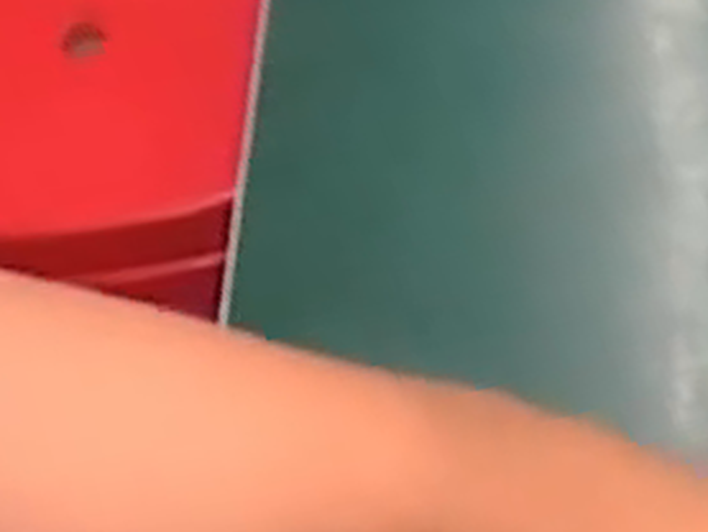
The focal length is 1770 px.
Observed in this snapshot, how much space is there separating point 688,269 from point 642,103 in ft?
0.210

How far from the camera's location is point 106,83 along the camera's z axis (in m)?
1.031

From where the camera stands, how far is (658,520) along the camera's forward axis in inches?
12.14

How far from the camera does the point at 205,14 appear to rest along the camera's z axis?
1.004 m

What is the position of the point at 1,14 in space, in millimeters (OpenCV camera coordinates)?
(-198, -143, 1035)

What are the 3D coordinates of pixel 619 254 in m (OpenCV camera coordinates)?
(0.076, -0.003, 0.504)

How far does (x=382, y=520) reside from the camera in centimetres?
31.0

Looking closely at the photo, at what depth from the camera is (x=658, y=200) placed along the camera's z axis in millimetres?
510

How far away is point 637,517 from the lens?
1.013 feet

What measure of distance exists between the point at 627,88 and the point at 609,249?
6.1cm

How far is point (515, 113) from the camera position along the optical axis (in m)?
0.542

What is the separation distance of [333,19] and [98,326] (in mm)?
288

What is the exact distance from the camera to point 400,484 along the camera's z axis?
314mm

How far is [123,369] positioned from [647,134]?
256 mm

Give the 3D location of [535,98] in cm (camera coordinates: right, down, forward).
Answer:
(5.6, -5.2, 54.6)

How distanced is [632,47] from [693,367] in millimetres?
118

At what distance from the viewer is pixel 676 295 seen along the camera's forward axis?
0.490 metres
